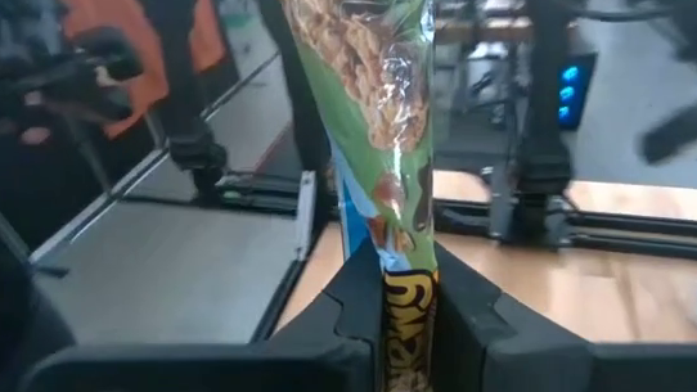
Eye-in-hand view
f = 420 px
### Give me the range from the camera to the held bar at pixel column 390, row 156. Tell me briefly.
Close to 0.08 m.

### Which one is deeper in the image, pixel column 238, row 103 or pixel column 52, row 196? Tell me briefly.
pixel column 238, row 103

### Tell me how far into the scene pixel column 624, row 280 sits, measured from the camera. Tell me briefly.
0.61 m.

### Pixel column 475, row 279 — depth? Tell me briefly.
Depth: 0.08 m.

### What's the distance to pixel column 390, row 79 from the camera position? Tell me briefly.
0.07 m, roughly.

